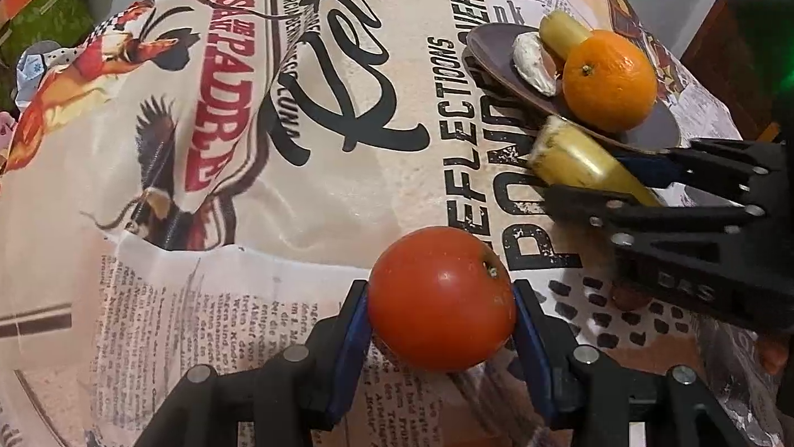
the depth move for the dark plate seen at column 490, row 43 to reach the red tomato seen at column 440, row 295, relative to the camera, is closer
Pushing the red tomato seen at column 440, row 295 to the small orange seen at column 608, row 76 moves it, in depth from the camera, farther
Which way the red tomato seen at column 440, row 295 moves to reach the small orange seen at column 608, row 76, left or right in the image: right.
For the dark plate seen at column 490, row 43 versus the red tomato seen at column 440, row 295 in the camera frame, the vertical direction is up.
